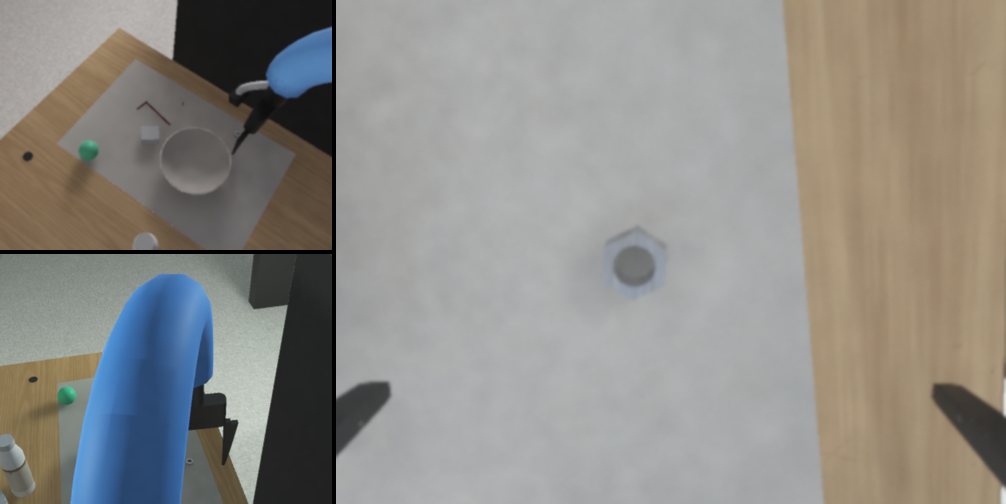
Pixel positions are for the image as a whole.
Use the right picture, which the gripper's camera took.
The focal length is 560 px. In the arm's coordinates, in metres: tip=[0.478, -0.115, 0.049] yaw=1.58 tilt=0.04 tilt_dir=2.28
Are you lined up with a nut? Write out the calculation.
Nut: pixel (635, 282)
Spot straight below the gripper: (663, 358)
Error right in the picture ≈ -0.007 m
Error up in the picture ≈ 0.019 m
Picture right, in the arm's axes = (cos(yaw), sin(yaw)) = (cos(1.58), sin(1.58)) = (-0.009, 1.000)
Picture up, in the arm's axes = (-sin(yaw), cos(yaw)) = (-1.000, -0.009)
Move = error right * picture right + error up * picture up = -0.007 * (-0.009, 1.000) + 0.019 * (-1.000, -0.009) = (-0.019, -0.007) m
Target = tip + move = (0.478, -0.115) + (-0.019, -0.007) = (0.459, -0.122) m
Distance to move = sqrt((-0.019)^2 + (-0.007)^2) = 0.02025 m
Lined up (within 0.02 m)? 0.02025 >= 0.02, so no
